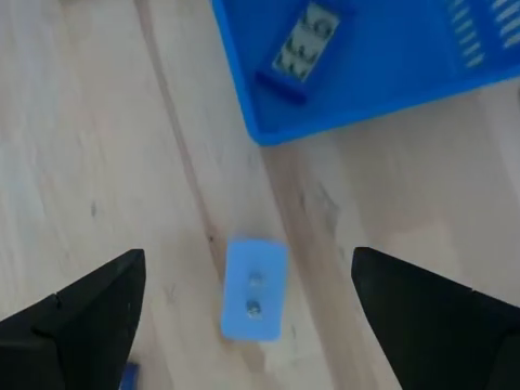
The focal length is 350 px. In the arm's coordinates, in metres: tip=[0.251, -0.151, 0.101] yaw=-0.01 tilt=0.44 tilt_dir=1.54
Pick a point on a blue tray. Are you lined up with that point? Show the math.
Blue tray: pixel (375, 88)
Going straight down, the gripper lands at: (237, 250)
Gap right in the picture ≈ 0.086 m
Gap up in the picture ≈ 0.094 m
Picture right, in the arm's axes = (cos(yaw), sin(yaw)) = (cos(-0.01), sin(-0.01)) = (1.000, -0.010)
Picture up, in the arm's axes = (-sin(yaw), cos(yaw)) = (0.010, 1.000)
Move = gap right * picture right + gap up * picture up = 0.086 * (1.000, -0.010) + 0.094 * (0.010, 1.000) = (0.087, 0.093) m
Target = tip + move = (0.251, -0.151) + (0.087, 0.093) = (0.338, -0.058) m
Distance to move = sqrt(0.087^2 + 0.093^2) = 0.127 m
Lined up (within 0.02 m)? 0.127 >= 0.02, so no
